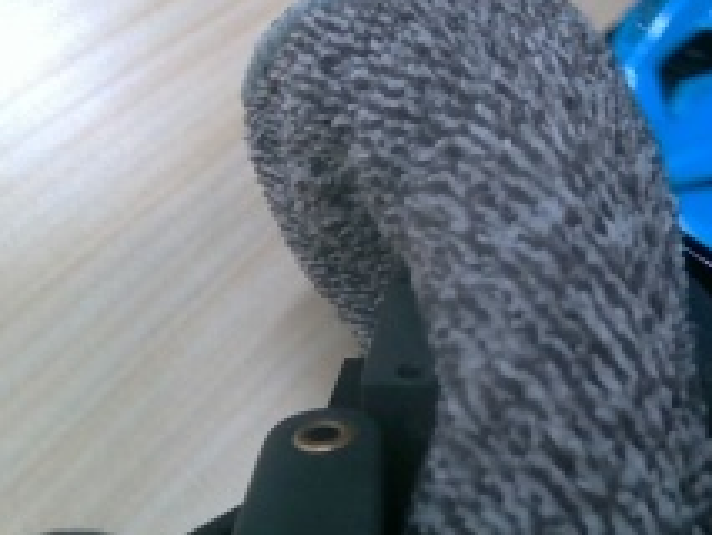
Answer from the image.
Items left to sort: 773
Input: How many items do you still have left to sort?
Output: 773 items
Input: What depth does the camera see the folded grey cloth located at [513, 255] at? [mm] Number only.
Output: 74
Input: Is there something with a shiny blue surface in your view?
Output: Yes, there is.
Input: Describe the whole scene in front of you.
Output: A thick, speckled grey fabric item fills much of the view, curving over black gripper parts, one of which has a brass-coloured ring. Beneath is a pale surface with wood grain. Part of a shiny blue object shows at the top right.
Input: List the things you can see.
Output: Speckled grey fabric, black gripper parts, a shiny blue object, a pale wood-grain surface
